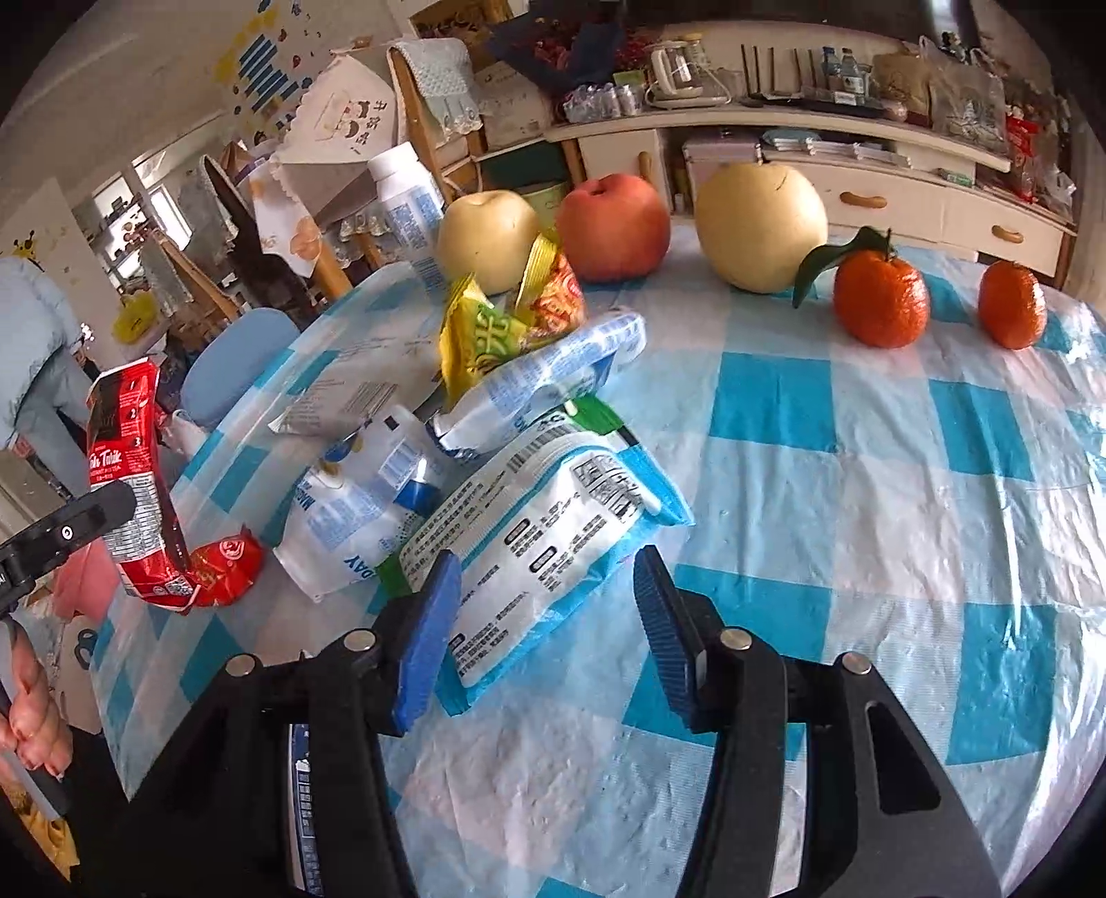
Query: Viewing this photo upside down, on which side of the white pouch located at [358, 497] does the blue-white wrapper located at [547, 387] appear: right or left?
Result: left
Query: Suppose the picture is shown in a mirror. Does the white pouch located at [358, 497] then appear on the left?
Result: no
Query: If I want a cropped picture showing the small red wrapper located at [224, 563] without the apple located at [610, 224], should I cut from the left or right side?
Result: right
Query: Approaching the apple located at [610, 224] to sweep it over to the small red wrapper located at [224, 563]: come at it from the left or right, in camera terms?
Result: right
